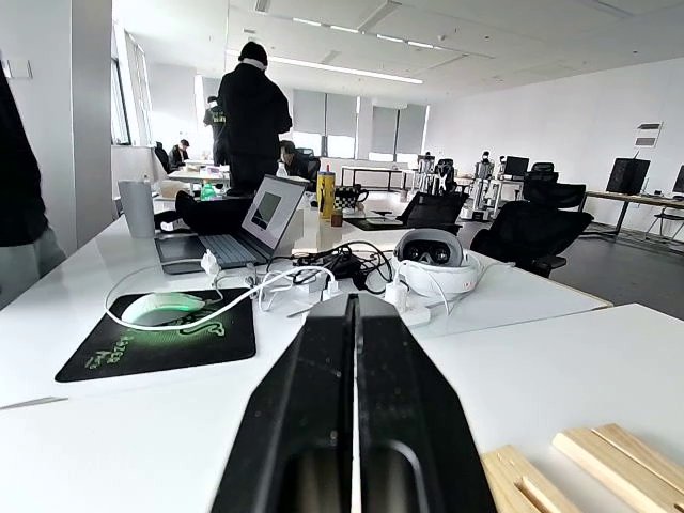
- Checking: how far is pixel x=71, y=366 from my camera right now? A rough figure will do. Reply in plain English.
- I'd estimate 42 centimeters.
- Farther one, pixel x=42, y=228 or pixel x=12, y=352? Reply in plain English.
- The more distant is pixel x=42, y=228.
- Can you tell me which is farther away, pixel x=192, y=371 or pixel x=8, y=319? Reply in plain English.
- Looks like pixel x=8, y=319.
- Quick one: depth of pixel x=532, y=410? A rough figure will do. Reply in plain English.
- About 39 centimeters.
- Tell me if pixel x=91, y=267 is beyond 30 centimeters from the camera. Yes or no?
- yes
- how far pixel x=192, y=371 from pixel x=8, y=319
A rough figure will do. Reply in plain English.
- They're about 37 centimeters apart.
